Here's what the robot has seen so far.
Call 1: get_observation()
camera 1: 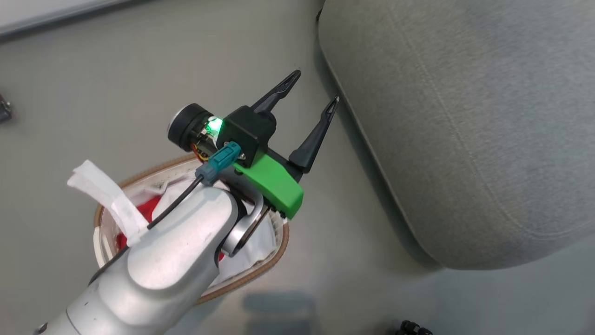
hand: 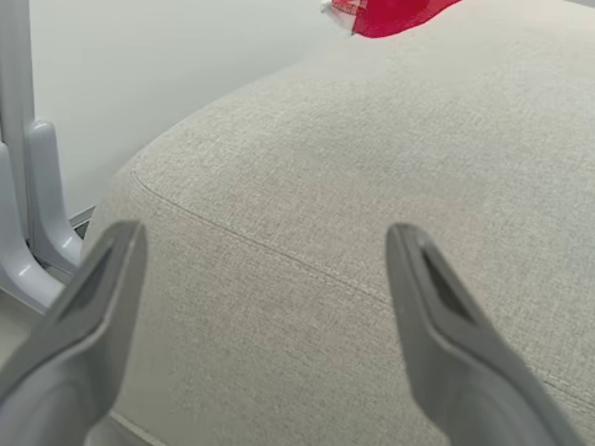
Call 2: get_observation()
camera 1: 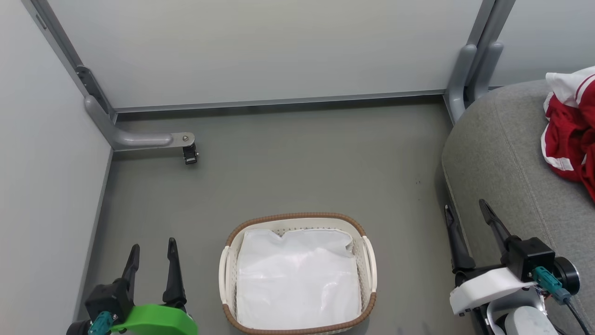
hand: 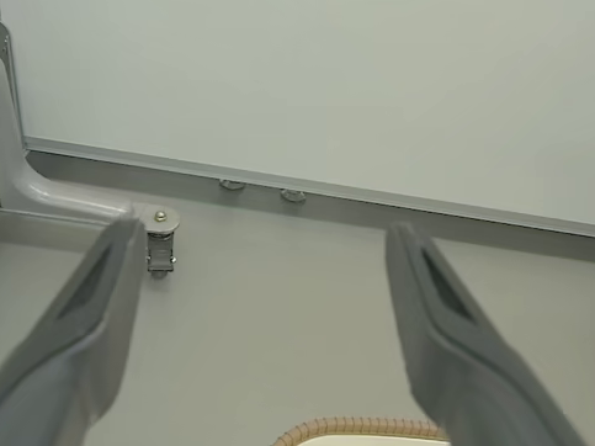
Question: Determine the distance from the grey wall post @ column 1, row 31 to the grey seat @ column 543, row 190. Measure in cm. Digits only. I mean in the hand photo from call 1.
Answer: 56.7

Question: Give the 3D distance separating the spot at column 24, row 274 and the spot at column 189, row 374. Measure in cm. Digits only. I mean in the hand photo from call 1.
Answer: 37.4

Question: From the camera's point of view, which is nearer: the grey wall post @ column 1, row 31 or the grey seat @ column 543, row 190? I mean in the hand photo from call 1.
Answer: grey seat

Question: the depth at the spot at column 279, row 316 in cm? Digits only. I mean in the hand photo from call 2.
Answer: 76.8

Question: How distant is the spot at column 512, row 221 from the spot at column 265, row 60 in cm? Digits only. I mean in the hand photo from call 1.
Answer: 80.9

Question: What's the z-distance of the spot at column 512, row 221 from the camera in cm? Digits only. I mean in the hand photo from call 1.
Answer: 44.3

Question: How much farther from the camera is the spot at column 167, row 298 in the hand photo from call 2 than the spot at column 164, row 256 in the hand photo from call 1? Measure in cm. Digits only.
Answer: 31.3

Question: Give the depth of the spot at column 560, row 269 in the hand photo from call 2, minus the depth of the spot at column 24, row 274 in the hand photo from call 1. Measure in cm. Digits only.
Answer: 21.0

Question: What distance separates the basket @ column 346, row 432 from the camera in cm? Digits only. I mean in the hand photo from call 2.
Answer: 47.7

